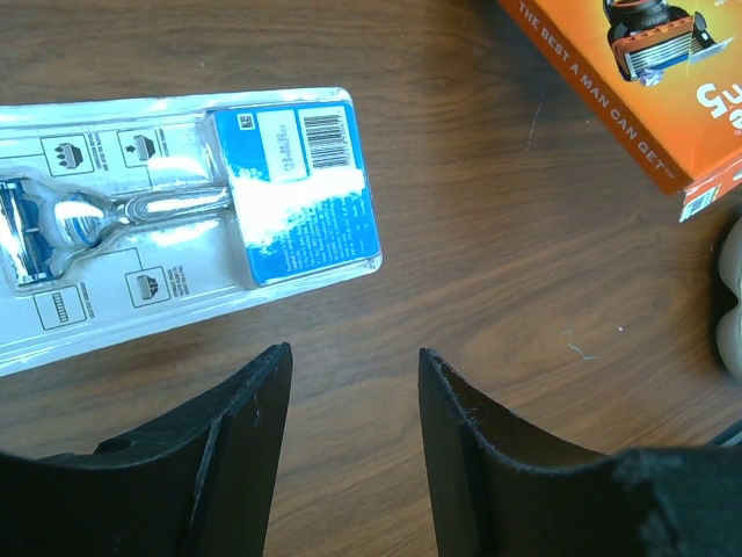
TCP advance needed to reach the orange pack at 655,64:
15 cm.
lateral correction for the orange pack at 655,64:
Right.
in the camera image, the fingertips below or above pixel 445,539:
Above.
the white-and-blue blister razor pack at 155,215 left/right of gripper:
Left.
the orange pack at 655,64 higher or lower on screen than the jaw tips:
Higher.
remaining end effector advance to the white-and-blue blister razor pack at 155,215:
7 cm.
